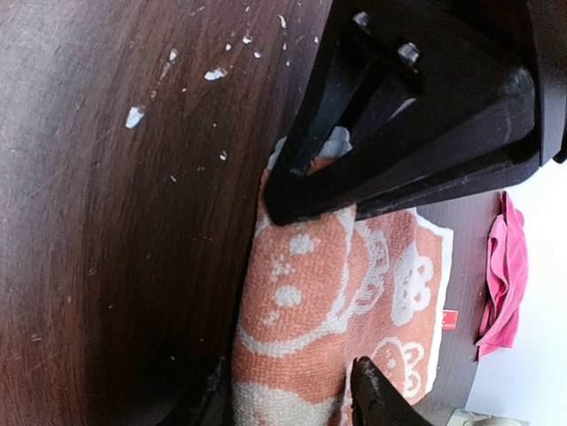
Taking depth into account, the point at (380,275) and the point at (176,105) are 11 centimetres apart.
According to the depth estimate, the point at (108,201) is 8 centimetres from the camera.
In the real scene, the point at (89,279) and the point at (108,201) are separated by 2 centimetres, point to point.
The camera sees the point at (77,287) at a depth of 7 centimetres.
